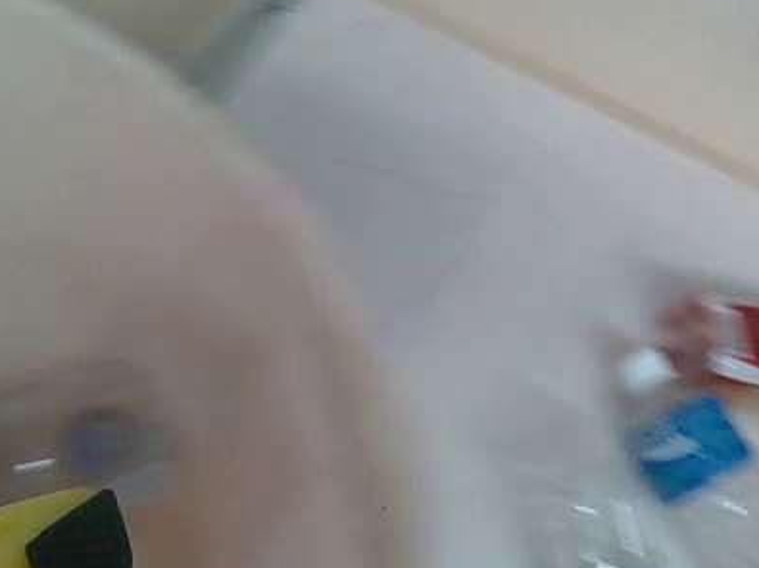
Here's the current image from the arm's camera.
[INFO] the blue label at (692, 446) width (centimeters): 6
